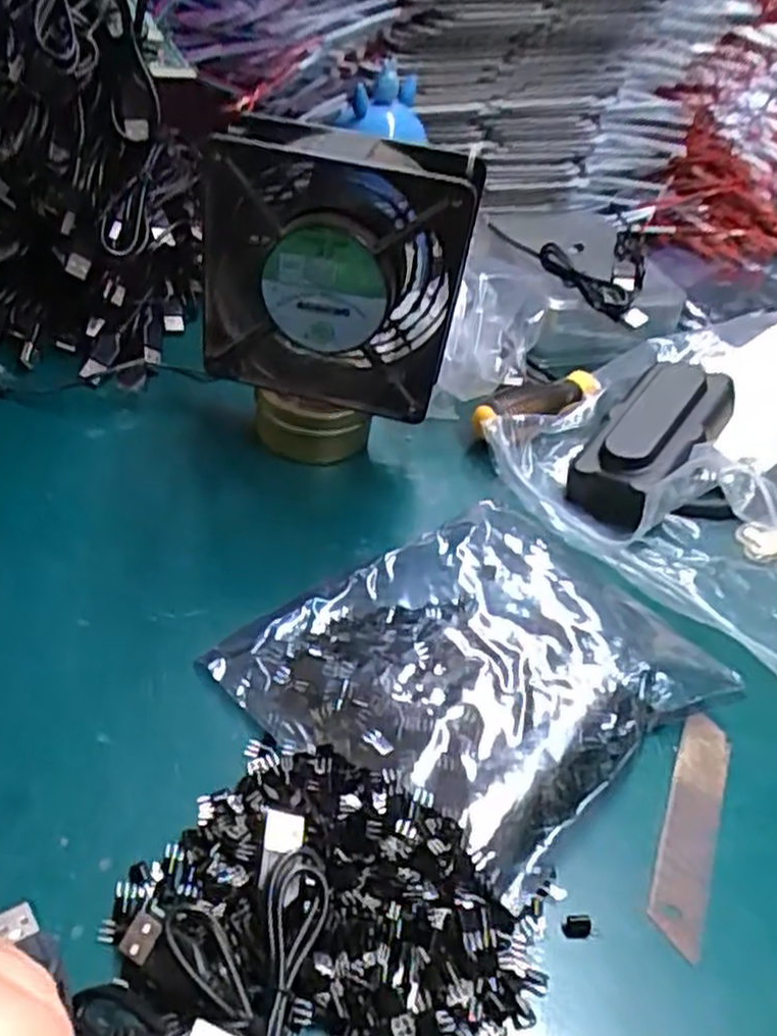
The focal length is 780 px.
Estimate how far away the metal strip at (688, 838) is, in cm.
28.0
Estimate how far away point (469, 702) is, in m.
0.295
